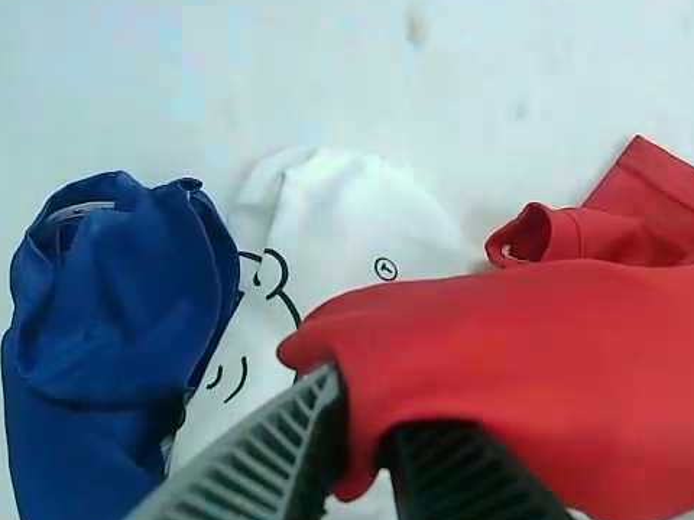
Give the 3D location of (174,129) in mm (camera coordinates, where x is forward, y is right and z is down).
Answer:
(399, -103, -78)

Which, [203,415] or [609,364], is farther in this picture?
[203,415]

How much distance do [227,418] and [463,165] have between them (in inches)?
6.64

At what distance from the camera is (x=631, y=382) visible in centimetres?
11.8

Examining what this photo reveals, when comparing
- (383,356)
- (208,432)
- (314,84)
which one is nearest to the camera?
(383,356)

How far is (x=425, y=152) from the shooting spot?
340mm

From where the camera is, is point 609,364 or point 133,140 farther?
point 133,140

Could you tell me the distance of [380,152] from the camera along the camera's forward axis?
349 mm

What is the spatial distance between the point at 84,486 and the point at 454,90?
0.26 meters

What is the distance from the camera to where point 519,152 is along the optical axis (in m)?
0.32

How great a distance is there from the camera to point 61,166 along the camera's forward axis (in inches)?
16.76

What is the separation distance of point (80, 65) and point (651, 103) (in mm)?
345

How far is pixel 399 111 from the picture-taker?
1.144 ft

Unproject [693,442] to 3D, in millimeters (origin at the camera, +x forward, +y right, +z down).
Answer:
(118, 65, 34)

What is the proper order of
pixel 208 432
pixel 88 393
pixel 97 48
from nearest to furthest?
pixel 208 432 → pixel 88 393 → pixel 97 48

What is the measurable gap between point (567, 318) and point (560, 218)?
0.506 ft

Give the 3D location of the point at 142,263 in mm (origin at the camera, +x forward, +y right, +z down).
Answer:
(327, -99, 2)

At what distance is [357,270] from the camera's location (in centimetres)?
29.2

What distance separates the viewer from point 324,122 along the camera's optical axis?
36.4 centimetres

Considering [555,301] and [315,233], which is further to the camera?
[315,233]

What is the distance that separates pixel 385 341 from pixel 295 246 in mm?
184

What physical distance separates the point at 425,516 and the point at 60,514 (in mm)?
284

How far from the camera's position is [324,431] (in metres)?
0.10
